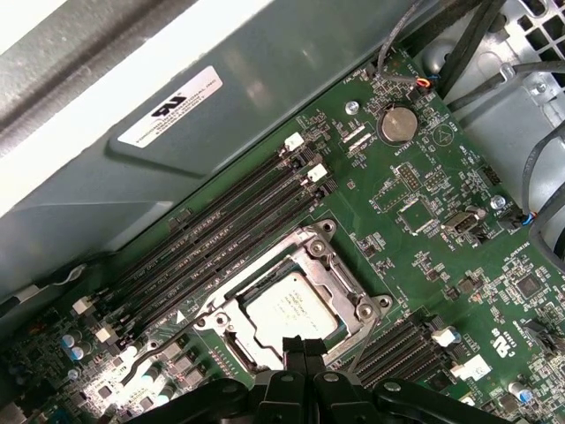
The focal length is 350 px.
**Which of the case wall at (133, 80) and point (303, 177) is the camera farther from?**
point (303, 177)

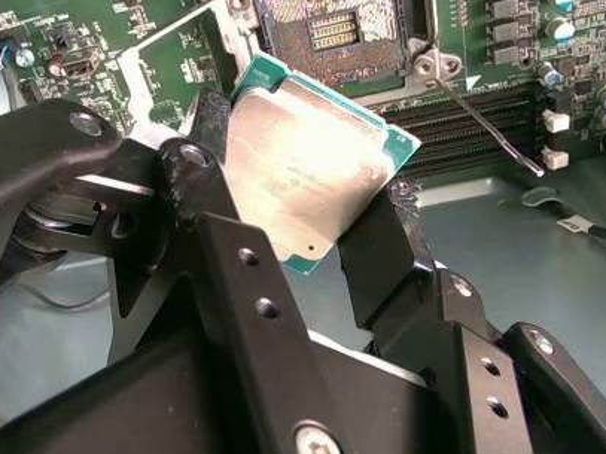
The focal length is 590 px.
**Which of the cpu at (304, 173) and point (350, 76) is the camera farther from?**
point (350, 76)

